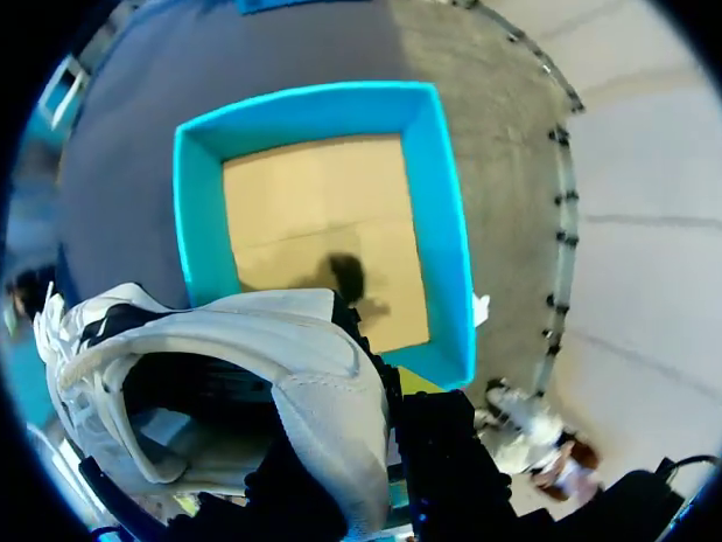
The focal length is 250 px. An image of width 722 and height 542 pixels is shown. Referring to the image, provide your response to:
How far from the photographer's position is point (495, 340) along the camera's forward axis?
1.342 meters

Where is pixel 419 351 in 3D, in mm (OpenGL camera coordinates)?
(94, -130, -377)

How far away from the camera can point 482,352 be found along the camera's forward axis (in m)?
1.338

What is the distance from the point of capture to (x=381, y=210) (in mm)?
364

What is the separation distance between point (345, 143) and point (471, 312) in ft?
0.982

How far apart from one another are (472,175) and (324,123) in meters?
1.154

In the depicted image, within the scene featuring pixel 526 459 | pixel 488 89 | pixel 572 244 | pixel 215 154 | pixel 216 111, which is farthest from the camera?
pixel 572 244

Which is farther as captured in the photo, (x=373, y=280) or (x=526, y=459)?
(x=526, y=459)

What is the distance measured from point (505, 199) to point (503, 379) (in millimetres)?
1224

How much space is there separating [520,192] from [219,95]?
1.566m

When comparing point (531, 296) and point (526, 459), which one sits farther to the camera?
point (531, 296)

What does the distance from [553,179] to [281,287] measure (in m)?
1.869

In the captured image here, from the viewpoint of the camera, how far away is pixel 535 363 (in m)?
1.447

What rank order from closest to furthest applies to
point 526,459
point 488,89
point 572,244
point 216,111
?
point 216,111 → point 526,459 → point 488,89 → point 572,244

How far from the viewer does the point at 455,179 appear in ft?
0.768

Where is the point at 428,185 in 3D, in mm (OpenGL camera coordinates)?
(85, 111, -293)

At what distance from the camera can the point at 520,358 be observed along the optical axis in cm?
140.6

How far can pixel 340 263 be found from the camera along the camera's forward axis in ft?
1.205

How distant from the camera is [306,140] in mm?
333

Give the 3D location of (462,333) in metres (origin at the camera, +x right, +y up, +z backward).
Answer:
(0.125, -0.077, -0.278)

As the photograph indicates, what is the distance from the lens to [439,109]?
0.730ft

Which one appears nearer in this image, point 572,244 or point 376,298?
point 376,298

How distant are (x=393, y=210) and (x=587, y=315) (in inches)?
67.71
